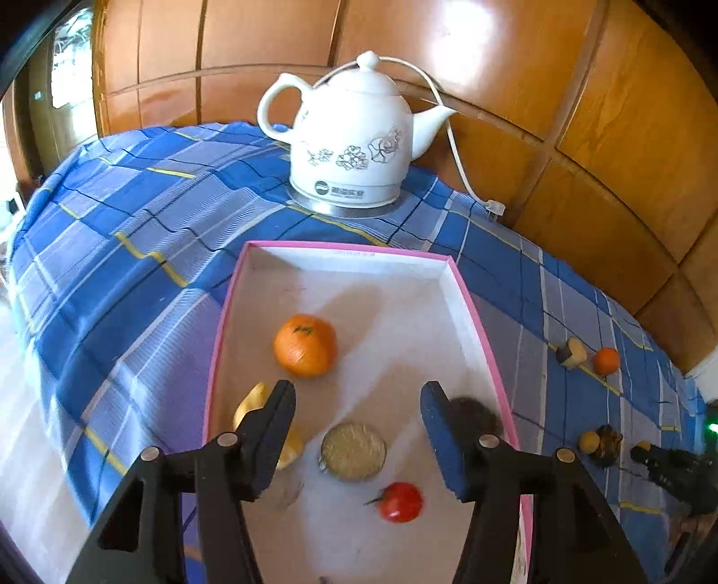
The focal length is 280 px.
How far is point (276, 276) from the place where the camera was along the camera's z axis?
227 mm

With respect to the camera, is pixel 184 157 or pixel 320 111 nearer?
pixel 320 111

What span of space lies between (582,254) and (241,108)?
75.2cm

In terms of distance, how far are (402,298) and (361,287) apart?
3.7 centimetres

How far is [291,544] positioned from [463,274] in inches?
11.15

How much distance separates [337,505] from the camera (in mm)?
133

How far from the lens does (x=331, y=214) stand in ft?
0.997

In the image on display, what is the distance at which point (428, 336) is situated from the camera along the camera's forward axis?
0.219 metres

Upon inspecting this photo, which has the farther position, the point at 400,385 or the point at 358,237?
the point at 358,237

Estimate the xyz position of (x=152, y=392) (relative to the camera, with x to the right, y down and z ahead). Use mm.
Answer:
(-126, 49, 131)

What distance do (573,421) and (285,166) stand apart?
487 millimetres

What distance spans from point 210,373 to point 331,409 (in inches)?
3.09

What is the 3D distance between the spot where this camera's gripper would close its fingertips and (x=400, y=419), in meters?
0.063

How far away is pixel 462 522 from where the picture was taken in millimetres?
133

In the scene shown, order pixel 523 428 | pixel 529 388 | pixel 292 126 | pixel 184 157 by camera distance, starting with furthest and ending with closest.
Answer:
pixel 292 126 → pixel 184 157 → pixel 529 388 → pixel 523 428

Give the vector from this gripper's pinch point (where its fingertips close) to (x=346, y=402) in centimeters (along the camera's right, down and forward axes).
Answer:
(-0.6, 2.3, 4.4)

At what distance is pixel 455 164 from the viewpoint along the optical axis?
38.5 cm

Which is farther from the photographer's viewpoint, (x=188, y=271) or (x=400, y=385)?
(x=188, y=271)

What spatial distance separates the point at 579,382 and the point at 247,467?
13.00 inches

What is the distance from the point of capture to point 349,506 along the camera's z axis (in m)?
0.133

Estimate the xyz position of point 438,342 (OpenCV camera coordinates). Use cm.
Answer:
(6.6, 2.3, 21.6)

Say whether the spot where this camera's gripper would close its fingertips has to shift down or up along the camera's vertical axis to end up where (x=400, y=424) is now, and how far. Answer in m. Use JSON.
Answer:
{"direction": "down", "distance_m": 0.039}

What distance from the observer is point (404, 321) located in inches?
8.78

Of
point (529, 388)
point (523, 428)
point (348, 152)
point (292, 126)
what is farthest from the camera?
point (292, 126)

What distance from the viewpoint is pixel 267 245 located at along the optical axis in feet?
0.712

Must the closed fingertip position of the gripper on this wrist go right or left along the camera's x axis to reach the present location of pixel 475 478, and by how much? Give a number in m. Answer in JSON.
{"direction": "right", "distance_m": 0.033}

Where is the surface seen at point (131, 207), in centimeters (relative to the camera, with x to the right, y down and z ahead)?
(-31.5, -14.8, 26.8)
